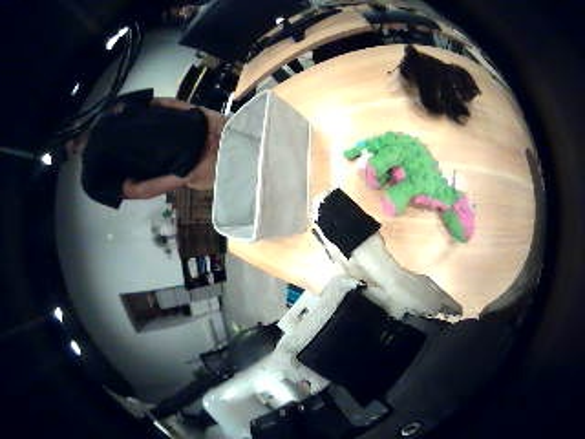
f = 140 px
Q: How far apart are the point at column 167, row 271 and the grey-white open container at column 262, row 165 in real space, point to point?
A: It comes to 2.932 m.
Q: Report the depth value at the point at column 167, row 271.
A: Around 1.868 m.
Q: If you stretched a string from the point at column 406, row 187 straight to the point at column 410, row 227, how long would it be?
A: About 0.095 m.
Q: Q: distance between the point at column 328, row 125 and the point at column 381, row 185?
A: ~0.218 m
